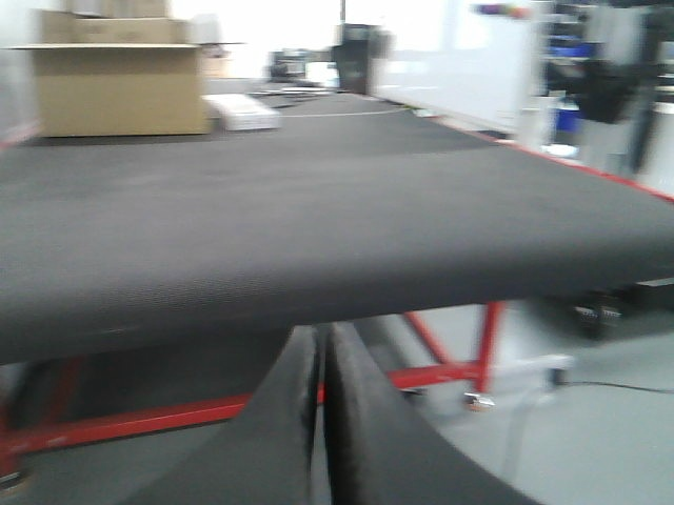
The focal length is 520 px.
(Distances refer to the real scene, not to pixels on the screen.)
Operator: Judging from the image, how far is the spot at (153, 426) from the spot at (613, 138)? Reply in plain English.
Robot: The spot at (153, 426) and the spot at (613, 138) sit about 1.78m from each other.
Operator: What's the depth to the spot at (613, 138)? Reply in plain English.
Robot: Measured from the camera, the spot at (613, 138) is 1.87m away.
Operator: the spot at (344, 238) or the spot at (571, 459) nearer to camera
Reply in plain English.
Robot: The spot at (344, 238) and the spot at (571, 459) differ in depth, and the closer of them is the spot at (344, 238).
